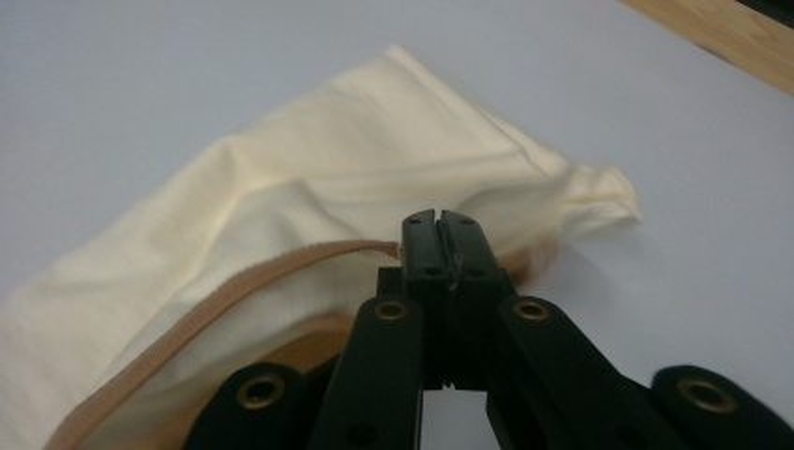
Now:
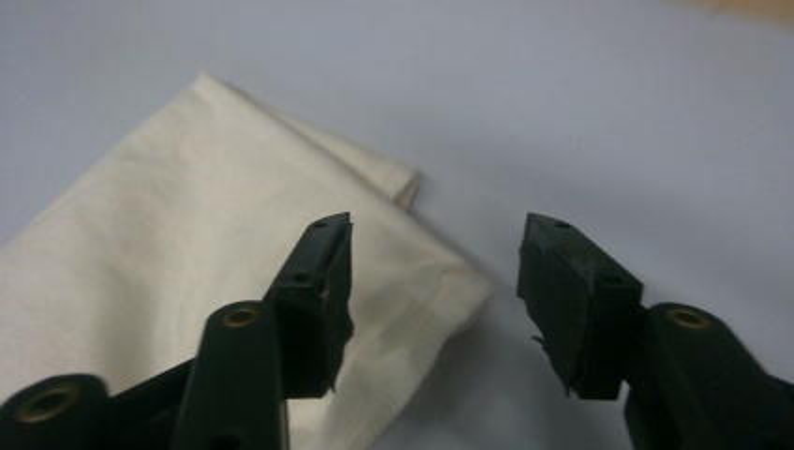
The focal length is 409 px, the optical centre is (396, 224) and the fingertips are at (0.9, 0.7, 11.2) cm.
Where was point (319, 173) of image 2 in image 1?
[483, 131]
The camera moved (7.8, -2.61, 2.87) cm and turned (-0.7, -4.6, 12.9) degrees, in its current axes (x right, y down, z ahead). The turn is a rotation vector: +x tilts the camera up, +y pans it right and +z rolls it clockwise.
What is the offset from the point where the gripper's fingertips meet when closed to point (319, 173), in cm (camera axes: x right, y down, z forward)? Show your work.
In image 1: (483, 131)
Lens distortion: small
With the camera's turn undone = (483, 131) rotated by (0.7, 4.6, -12.9) degrees = (494, 103)
Parallax in x = 494 − 319 = 175 px
Pixels from centre = 494 − 396 = 98 px
Depth = (focal length × move right − pixels from centre × move ahead) ÷ parallax = (409 × 7.8 − 98 × 2.87) ÷ 175 = (3190.2 − 281.26) ÷ 175 = 2908.94 ÷ 175 = 16.6 cm
Right of the camera = (x − centre x) × depth ÷ focal length = (319 − 396) × 16.6 ÷ 409 = -3.1 cm
Down from the camera = (y − centre y) × depth ÷ focal length = (173 − 224) × 16.6 ÷ 409 = -2.1 cm
From the fingertips = (right, down, depth) − fingertips = (-3.1, -2.1, 16.6) − (0.9, 0.7, 11.2) = (-4.0, -2.8, 5.4) cm
If I closed now, would that point be between the fingertips? no
